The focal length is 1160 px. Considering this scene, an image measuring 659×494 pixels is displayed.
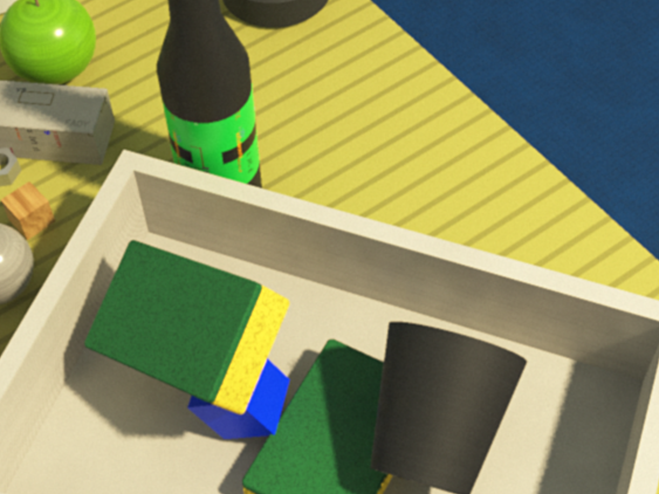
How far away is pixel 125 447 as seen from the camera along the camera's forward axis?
735 mm

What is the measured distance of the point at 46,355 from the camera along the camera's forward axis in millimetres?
720

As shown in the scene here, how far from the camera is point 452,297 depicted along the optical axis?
0.759 metres

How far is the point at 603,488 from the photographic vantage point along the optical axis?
71.7cm

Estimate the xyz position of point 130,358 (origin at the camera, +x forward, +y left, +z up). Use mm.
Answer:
(696, 120, -67)

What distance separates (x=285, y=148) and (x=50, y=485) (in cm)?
30.7

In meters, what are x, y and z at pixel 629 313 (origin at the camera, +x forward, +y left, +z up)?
(0.705, -0.179, -0.039)

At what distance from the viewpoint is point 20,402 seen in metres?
0.703

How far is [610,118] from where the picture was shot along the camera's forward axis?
1.812 metres

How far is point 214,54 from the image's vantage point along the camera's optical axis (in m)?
0.708

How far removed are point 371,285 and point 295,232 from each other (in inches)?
2.53

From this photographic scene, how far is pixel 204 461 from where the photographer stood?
28.72 inches

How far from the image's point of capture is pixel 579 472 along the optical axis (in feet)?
2.373

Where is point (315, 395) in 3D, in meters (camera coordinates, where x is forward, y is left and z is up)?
(0.727, 0.009, -0.092)
